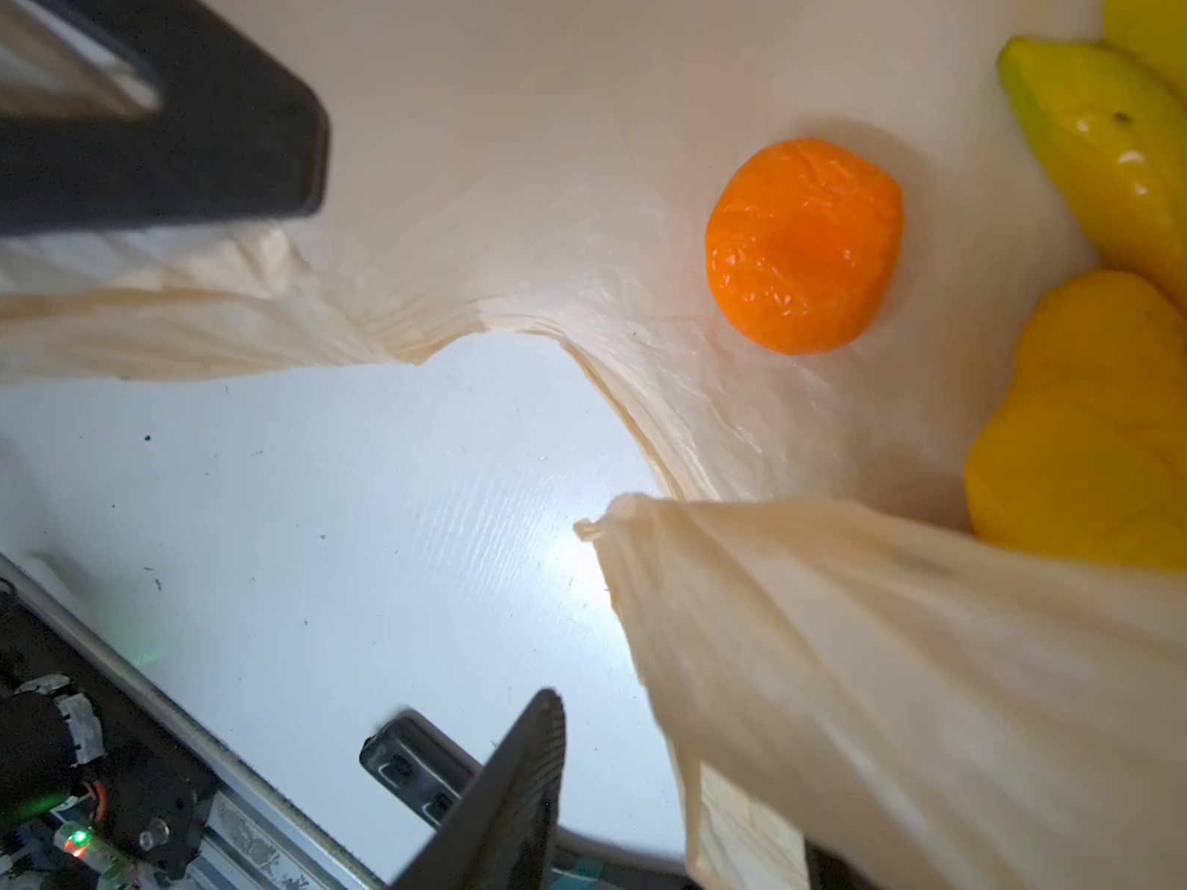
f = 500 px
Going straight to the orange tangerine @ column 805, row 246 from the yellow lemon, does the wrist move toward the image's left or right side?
left
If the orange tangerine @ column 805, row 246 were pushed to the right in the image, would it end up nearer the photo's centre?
no
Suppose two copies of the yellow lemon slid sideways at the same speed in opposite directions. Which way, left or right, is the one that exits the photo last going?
left
